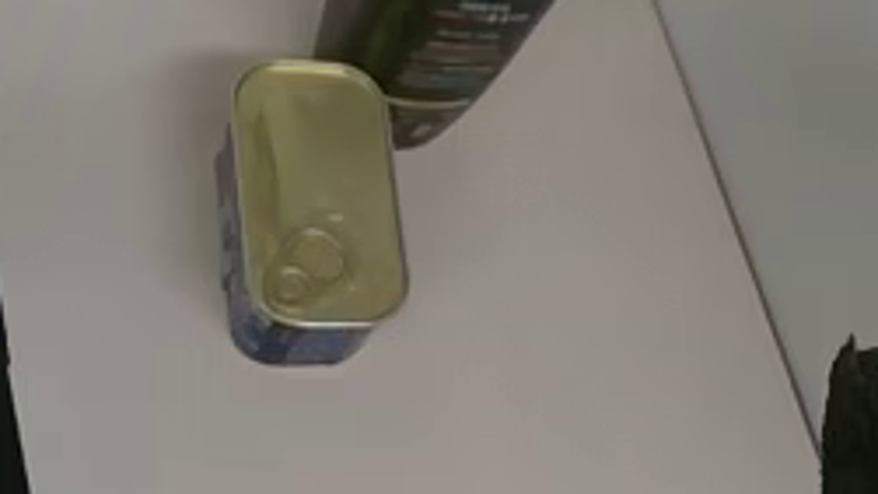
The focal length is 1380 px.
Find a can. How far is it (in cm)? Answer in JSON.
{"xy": [302, 169], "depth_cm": 47.4}
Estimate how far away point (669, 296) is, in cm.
56.4
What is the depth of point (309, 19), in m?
0.558
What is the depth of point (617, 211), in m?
0.572
